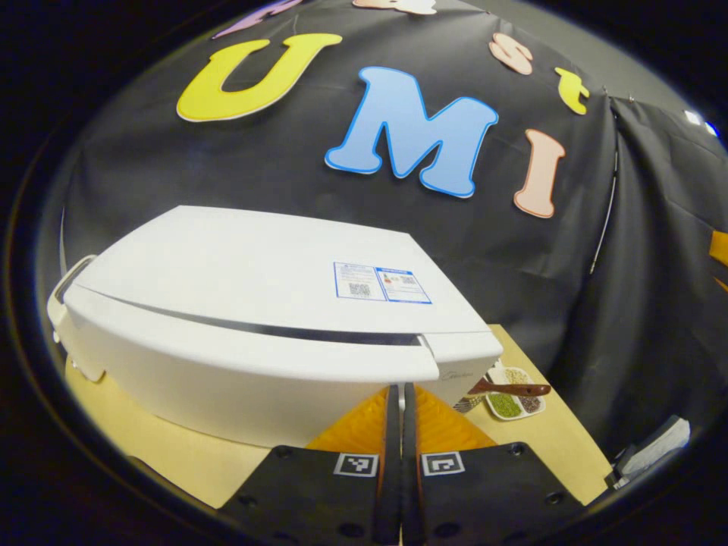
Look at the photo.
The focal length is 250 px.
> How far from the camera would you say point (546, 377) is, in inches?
28.6 inches.
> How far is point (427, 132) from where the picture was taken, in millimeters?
438 millimeters.
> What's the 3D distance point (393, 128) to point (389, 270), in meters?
0.380 meters.
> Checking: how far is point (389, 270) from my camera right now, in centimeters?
26.9 centimeters.
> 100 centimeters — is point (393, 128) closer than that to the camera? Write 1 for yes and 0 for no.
1
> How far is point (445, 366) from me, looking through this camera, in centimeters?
16.6 centimeters.
